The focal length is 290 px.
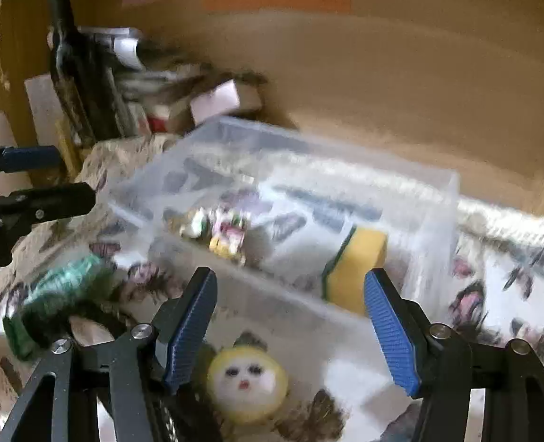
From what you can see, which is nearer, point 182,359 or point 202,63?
point 182,359

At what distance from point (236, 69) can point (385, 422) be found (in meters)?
0.436

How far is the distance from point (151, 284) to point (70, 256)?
109 mm

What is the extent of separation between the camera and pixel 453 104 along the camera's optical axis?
0.289m

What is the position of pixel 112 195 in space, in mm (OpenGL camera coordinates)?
(-134, 20, -218)

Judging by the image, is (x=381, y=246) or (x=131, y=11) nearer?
(x=381, y=246)

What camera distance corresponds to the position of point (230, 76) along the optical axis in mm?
350

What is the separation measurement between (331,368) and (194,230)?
0.164m

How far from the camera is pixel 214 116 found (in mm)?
348

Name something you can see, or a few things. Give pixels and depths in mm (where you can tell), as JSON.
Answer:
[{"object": "yellow doll-face toy", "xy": [246, 385], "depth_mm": 143}, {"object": "floral scrunchie", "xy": [221, 231], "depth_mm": 252}, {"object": "yellow-green sponge", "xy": [354, 267], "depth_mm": 193}, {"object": "clear plastic box", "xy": [433, 192]}, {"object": "dark wine bottle", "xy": [70, 64], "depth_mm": 251}, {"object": "butterfly cloth", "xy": [528, 281], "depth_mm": 191}]

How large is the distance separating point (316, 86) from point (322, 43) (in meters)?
0.059

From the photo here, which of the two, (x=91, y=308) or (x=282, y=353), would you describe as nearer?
(x=91, y=308)

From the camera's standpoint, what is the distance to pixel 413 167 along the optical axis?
0.742 ft

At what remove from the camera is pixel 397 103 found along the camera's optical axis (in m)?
0.322

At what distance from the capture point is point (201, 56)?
38.0cm

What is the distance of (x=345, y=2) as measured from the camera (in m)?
0.264

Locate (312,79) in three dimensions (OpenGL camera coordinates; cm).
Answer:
(5.2, 18.5, -34.8)

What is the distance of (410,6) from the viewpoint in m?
0.236
